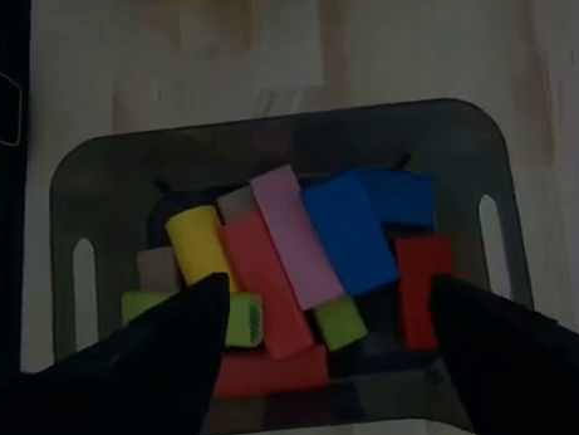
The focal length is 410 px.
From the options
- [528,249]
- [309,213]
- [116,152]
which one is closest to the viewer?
[116,152]

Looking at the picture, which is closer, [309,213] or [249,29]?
[309,213]

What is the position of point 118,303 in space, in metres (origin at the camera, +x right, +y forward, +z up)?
(-0.089, 0.213, -0.045)

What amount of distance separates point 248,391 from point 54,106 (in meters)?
0.217

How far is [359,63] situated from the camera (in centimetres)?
26.0

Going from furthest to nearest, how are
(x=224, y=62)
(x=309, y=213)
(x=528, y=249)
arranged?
(x=224, y=62) > (x=528, y=249) > (x=309, y=213)

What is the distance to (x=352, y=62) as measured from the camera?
0.261 meters

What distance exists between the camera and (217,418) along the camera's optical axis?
7.80 inches

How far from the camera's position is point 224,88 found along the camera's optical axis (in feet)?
0.863

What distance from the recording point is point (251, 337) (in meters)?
0.199

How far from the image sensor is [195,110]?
0.859ft

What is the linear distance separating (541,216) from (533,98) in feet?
0.243

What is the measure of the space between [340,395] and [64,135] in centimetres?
23.1

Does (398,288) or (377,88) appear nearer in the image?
(398,288)

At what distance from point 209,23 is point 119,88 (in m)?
0.072

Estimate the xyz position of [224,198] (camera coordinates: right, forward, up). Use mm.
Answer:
(-37, 232, 11)

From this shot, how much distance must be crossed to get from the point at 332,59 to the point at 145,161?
0.137 m

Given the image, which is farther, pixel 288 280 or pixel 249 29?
pixel 249 29

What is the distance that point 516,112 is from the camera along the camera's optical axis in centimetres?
25.1

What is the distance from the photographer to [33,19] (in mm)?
277

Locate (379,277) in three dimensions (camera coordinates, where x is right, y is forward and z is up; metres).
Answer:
(0.044, 0.200, -0.029)

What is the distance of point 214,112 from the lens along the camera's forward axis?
26.1 centimetres

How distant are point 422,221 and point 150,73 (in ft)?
0.640
